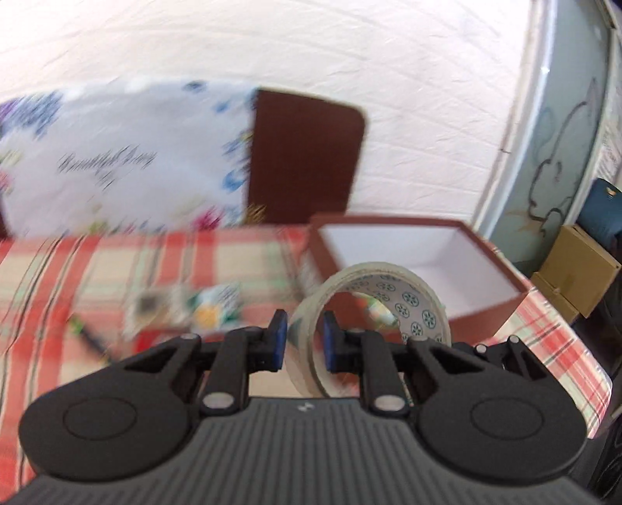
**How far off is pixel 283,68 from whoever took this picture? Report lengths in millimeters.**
In camera coordinates, pixel 283,68 has a depth of 393 mm.

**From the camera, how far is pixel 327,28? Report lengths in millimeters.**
Seen from the camera, pixel 327,28 lies at a depth of 370 mm.

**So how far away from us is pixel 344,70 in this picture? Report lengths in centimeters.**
Measured from the camera, pixel 344,70 is 42.2 cm away.

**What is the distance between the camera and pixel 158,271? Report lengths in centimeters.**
Seen from the camera, pixel 158,271 lies at a depth of 36.2 cm.

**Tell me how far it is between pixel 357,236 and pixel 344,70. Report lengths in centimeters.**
The estimated distance from pixel 344,70 to pixel 357,236 is 28.9 cm.

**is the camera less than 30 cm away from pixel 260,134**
no

